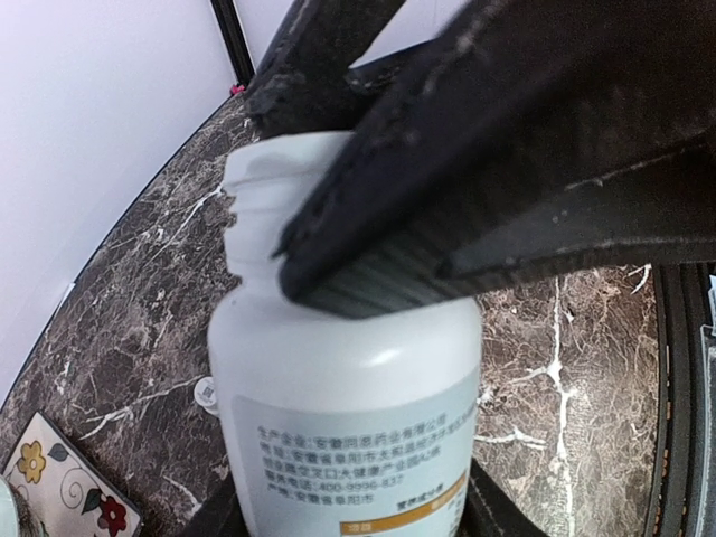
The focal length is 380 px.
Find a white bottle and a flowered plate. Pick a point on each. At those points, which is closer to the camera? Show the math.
White bottle: at (347, 414), depth ~ 4.8 cm
Flowered plate: at (75, 502), depth ~ 26.4 cm
Depths: 4.8 < 26.4
Closer: white bottle
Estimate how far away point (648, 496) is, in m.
0.210
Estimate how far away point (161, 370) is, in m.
0.354
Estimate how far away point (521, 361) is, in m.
0.306
